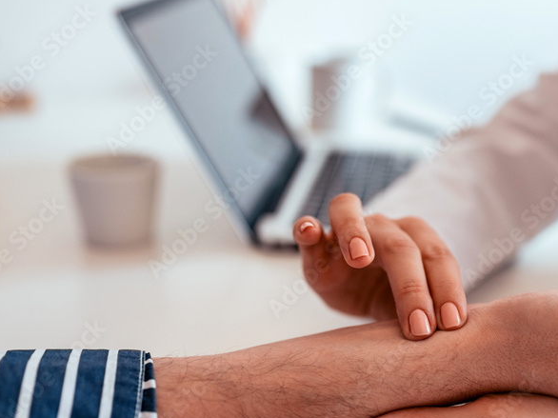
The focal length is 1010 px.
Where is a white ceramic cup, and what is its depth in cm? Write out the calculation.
Location: (115, 197)
Edge pixels: (106, 154), (125, 245)
Apparent size = √((125 - 106)² + (245 - 154)²) = 93 px
Physical size ≈ 8.5 cm
Depth = focal length × physical size / apparent size = 1010 × 8.5 / 93 = 92.3 cm
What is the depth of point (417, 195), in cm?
89.9
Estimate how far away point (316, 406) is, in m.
0.657
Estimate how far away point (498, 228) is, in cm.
93.1
